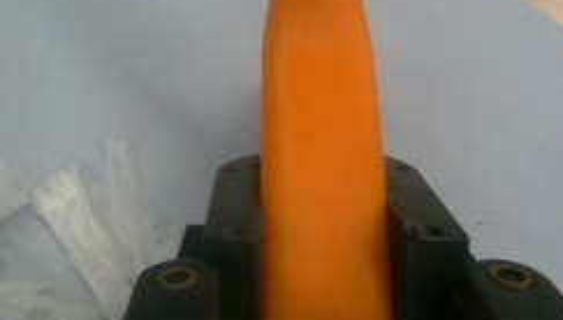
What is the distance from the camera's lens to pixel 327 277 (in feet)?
0.273

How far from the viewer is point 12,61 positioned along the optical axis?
0.558 ft

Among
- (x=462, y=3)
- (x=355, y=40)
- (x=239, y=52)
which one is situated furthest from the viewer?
(x=462, y=3)

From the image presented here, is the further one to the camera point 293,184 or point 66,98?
point 66,98

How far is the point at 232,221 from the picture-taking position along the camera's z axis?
0.082 m

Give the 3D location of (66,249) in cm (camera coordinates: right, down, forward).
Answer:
(-6.1, 2.5, 14.0)

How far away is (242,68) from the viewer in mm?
183

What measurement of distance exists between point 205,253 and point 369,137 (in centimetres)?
3.7

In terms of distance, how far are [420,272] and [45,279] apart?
111 millimetres

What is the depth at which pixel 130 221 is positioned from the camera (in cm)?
14.7

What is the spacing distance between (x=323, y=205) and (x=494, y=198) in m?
0.112

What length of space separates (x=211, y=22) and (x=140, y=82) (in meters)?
0.037

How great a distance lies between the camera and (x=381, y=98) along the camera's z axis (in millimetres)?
187

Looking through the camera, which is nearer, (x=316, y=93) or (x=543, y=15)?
(x=316, y=93)

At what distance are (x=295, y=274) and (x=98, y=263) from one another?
7.7 centimetres

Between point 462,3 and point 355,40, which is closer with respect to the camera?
point 355,40

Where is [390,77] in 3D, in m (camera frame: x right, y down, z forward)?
(0.041, -0.031, 0.191)

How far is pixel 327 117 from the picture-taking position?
93mm

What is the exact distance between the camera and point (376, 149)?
92 millimetres

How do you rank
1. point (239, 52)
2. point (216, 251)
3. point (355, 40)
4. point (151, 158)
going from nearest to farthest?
point (216, 251)
point (355, 40)
point (151, 158)
point (239, 52)

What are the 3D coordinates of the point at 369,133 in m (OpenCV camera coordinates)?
(0.016, -0.005, 0.093)

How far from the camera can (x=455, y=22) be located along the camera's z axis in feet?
0.676

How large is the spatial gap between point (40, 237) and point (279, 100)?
0.093 meters
